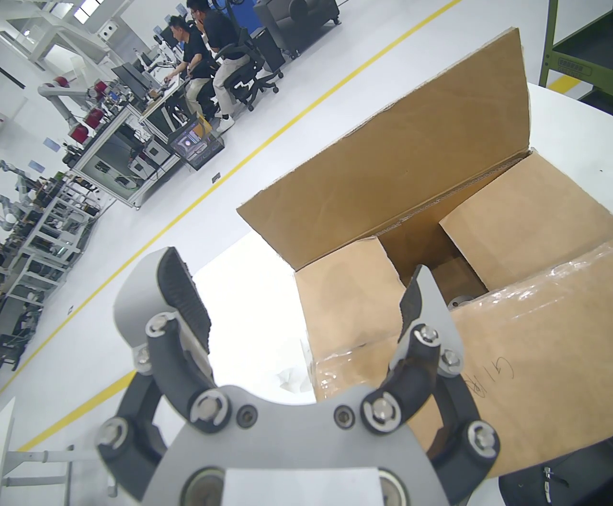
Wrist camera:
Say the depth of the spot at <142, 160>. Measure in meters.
2.79 meters

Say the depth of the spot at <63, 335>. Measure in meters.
2.53 meters

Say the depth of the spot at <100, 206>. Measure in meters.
4.13 meters

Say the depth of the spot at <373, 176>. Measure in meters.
0.25 meters

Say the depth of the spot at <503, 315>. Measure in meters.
0.17 meters

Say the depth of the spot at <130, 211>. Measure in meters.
3.25 meters

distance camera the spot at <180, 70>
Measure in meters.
2.79 meters

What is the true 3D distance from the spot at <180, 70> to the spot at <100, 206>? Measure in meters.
2.97 meters

